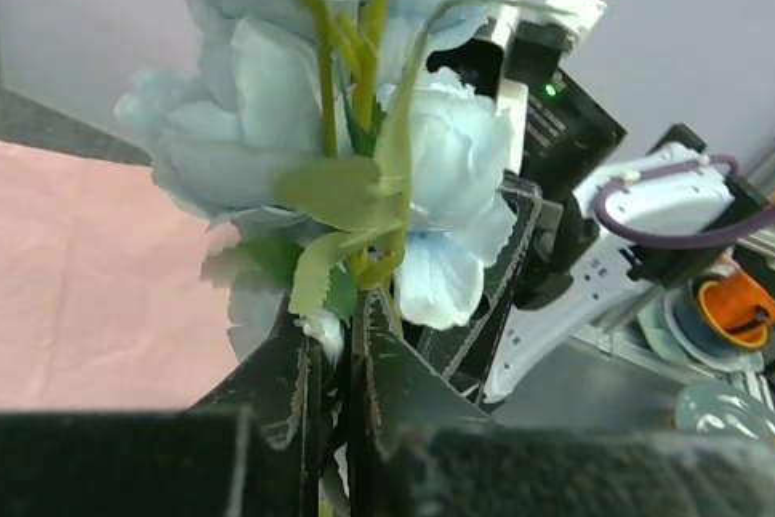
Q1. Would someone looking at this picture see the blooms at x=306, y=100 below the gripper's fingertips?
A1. no

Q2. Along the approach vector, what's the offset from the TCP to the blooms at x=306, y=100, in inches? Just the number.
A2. 1.1

